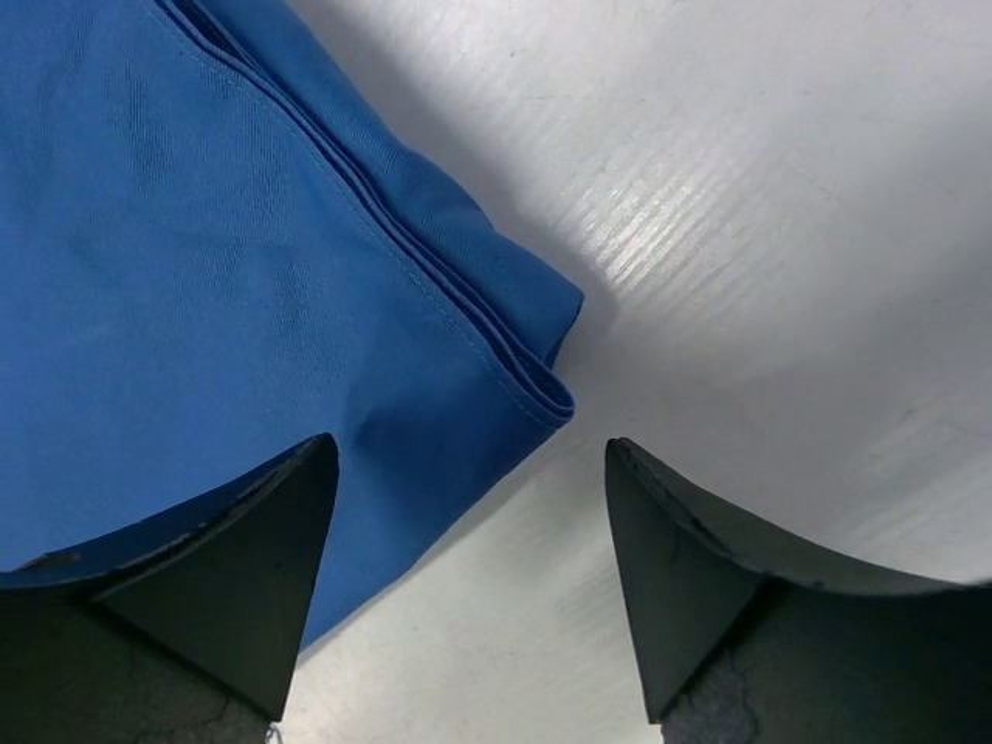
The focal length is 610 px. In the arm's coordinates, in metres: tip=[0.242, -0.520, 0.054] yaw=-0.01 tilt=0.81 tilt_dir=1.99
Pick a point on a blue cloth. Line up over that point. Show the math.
Blue cloth: pixel (239, 275)
Where the gripper would land: (472, 449)
Gap right in the picture ~ -0.062 m
Gap up in the picture ~ 0.041 m
Picture right, in the arm's axes = (cos(yaw), sin(yaw)) = (cos(-0.01), sin(-0.01)) = (1.000, -0.010)
Picture up, in the arm's axes = (-sin(yaw), cos(yaw)) = (0.010, 1.000)
Move = gap right * picture right + gap up * picture up = -0.062 * (1.000, -0.010) + 0.041 * (0.010, 1.000) = (-0.062, 0.042) m
Goal = tip + move = (0.242, -0.520) + (-0.062, 0.042) = (0.180, -0.478) m
Length of the move = sqrt((-0.062)**2 + 0.042**2) = 0.075 m
Lined up before moving (within 0.02 m)? 0.075 >= 0.02, so no
